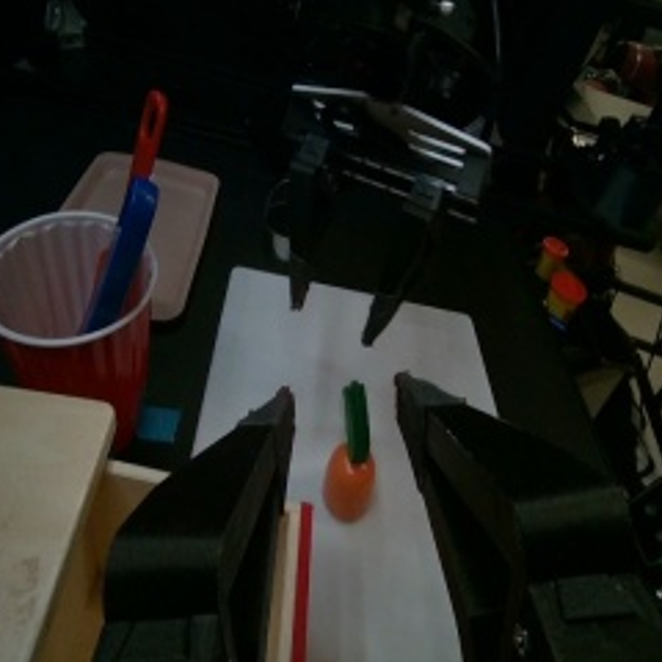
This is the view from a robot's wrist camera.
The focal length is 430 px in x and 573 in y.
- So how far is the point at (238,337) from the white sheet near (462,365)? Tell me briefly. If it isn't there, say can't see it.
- Around 234 mm, point to point.
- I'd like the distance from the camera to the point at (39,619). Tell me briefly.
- Maybe 160 mm.
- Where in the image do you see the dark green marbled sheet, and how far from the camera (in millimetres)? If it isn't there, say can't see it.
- can't see it
